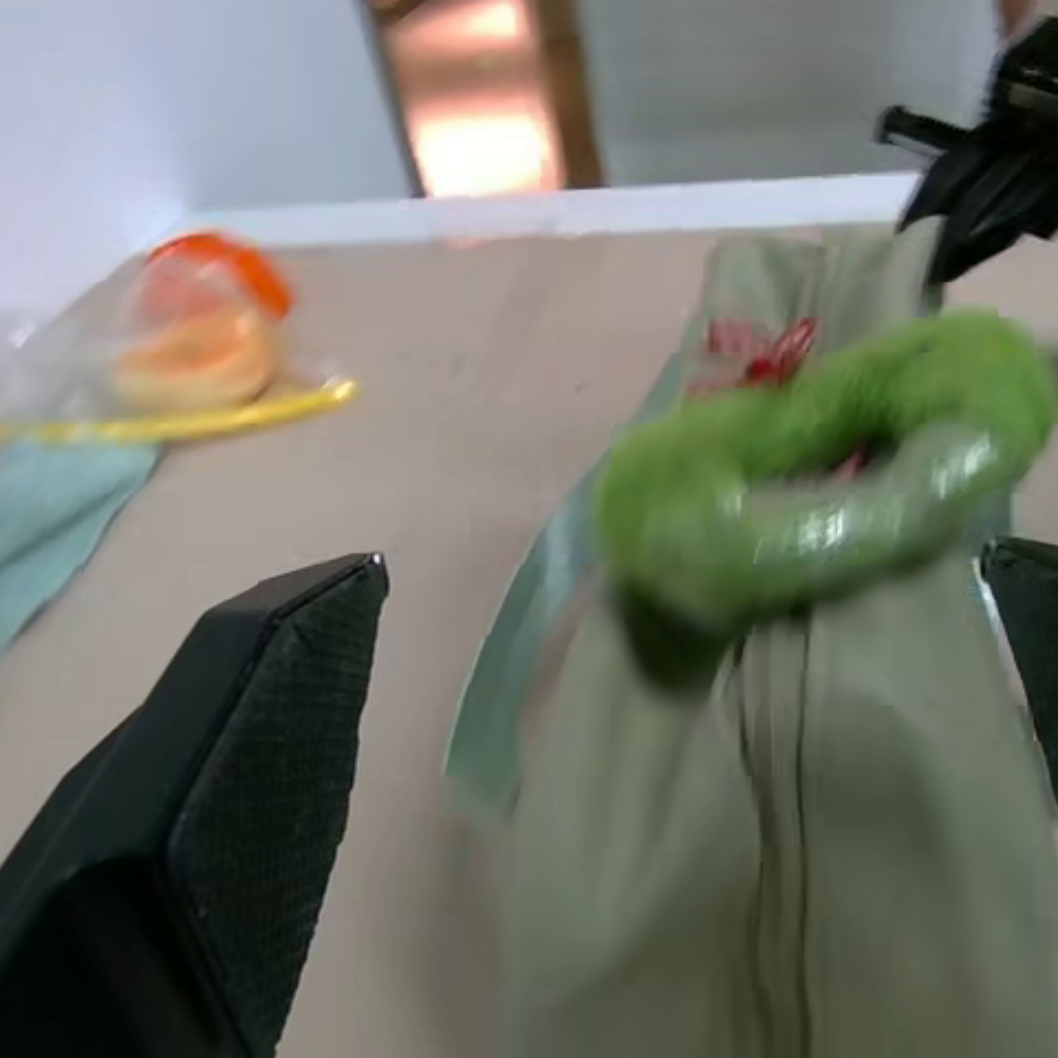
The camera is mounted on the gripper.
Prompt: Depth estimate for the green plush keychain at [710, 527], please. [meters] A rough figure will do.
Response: Depth: 0.14 m.

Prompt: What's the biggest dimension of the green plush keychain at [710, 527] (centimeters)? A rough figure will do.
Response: About 8 cm.

